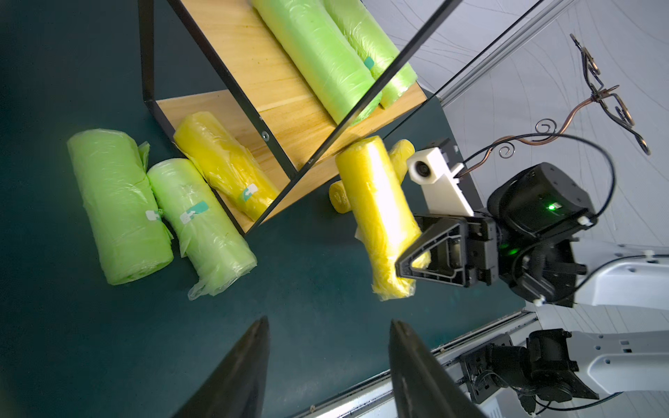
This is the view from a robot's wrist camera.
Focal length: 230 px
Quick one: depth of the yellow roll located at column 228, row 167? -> 26 cm
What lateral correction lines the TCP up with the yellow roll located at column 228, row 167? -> left by 11 cm
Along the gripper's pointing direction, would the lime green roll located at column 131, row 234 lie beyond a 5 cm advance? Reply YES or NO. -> YES
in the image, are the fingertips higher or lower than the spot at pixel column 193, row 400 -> higher
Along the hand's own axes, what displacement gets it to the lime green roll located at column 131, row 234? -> left by 17 cm, down by 3 cm and forward by 11 cm
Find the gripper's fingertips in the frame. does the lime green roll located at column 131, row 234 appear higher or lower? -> higher
